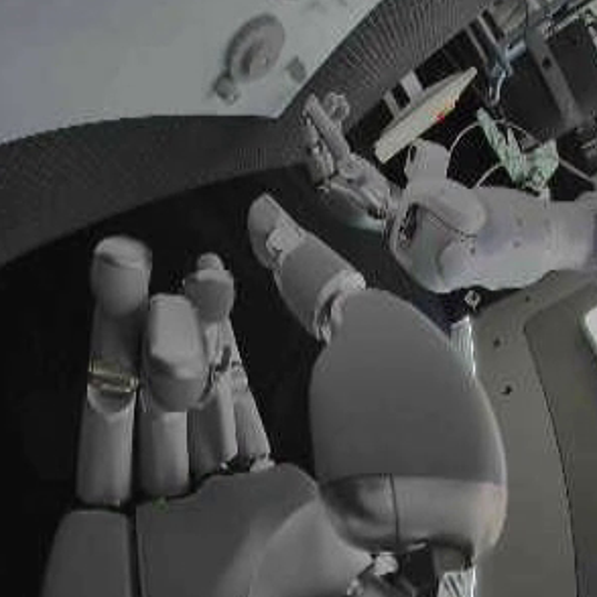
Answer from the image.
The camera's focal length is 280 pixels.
If I drew a straight line from the surface at (92, 55) to the surface at (256, 124), how long would it be?
A) 0.526 m
B) 0.146 m
C) 0.278 m
C
I'd like the distance from the camera to the surface at (262, 90).
A) 0.124 m
B) 0.191 m
C) 0.452 m
D) 0.294 m
D
Along the viewing direction, how far away is the surface at (285, 55)?
A) 0.164 m
B) 0.258 m
B
Find the depth of the surface at (45, 212).
A) 0.176 m
B) 0.094 m
C) 0.328 m
D) 0.051 m
A
